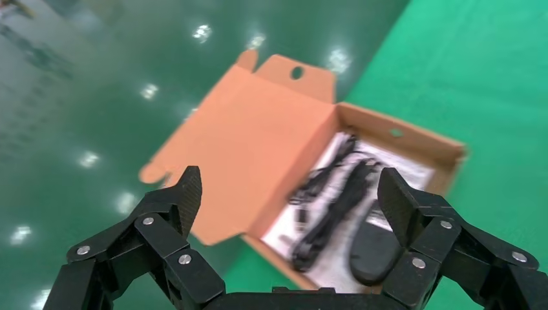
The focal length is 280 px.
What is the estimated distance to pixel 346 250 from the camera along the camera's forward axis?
345 millimetres

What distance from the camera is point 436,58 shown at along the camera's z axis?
0.420 meters

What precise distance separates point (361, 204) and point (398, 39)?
292 millimetres

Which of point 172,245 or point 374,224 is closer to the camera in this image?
point 172,245

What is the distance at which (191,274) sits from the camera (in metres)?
0.081

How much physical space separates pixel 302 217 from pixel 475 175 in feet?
0.708

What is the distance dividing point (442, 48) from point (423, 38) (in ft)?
0.122

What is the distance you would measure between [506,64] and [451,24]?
0.361ft

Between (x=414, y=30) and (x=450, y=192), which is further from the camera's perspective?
(x=414, y=30)

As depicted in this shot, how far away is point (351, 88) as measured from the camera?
1.479ft

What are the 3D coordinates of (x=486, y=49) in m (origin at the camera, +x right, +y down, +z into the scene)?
(0.302, -0.155, 0.396)

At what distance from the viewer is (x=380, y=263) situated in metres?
0.310

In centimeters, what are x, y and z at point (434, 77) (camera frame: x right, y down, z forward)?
(23.3, -11.8, 40.7)

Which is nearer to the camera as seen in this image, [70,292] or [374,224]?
[70,292]

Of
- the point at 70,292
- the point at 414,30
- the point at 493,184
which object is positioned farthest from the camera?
the point at 414,30

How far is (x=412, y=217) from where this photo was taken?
120 millimetres

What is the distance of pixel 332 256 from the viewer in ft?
1.146

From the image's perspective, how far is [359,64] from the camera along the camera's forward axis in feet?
1.532

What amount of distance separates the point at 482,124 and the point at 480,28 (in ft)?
0.554

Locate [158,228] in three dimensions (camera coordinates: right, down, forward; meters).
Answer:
(-0.042, 0.025, 0.101)

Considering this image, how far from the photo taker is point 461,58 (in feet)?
1.329

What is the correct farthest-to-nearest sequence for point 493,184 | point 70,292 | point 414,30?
point 414,30
point 493,184
point 70,292

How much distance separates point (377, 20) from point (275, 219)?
0.391m
